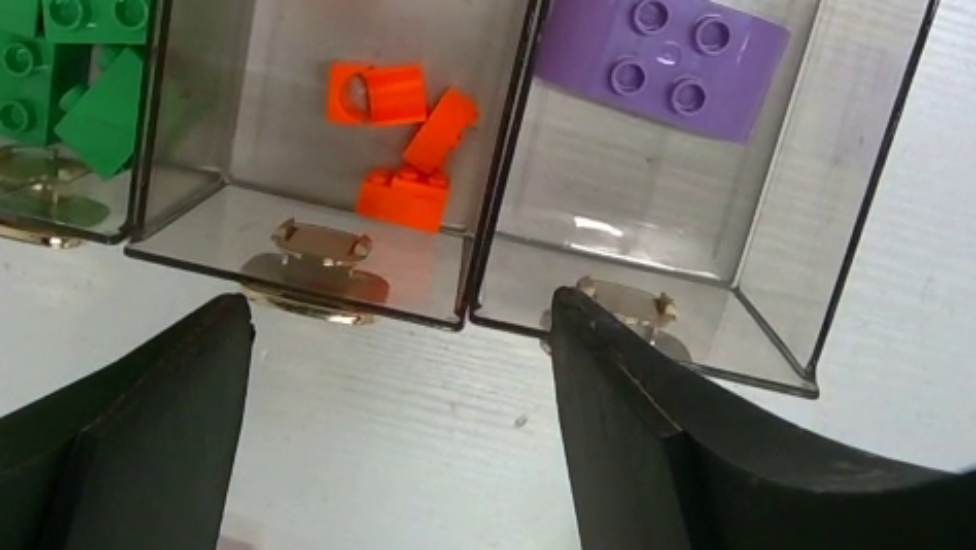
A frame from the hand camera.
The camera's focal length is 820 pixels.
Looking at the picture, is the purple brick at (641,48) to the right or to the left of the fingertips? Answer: Right
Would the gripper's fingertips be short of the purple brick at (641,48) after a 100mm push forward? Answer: No
